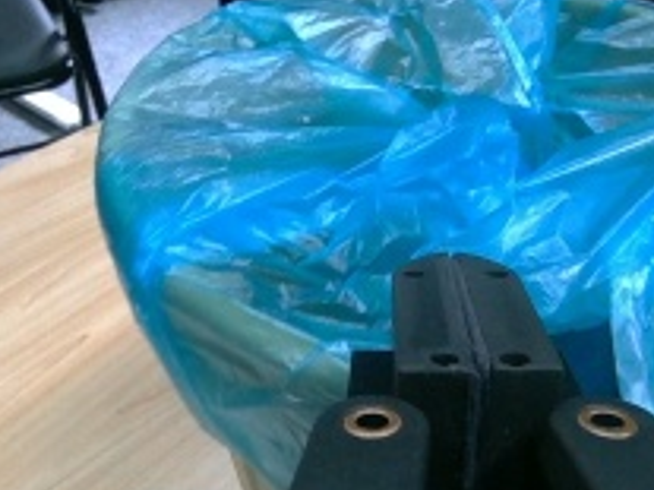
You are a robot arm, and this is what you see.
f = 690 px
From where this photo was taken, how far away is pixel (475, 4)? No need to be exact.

9 in.

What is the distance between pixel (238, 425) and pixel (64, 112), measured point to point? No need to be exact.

69 in.

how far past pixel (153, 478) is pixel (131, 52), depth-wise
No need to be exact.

70 in.

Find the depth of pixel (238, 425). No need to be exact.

5 in.

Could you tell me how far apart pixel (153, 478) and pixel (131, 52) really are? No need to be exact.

78 in.

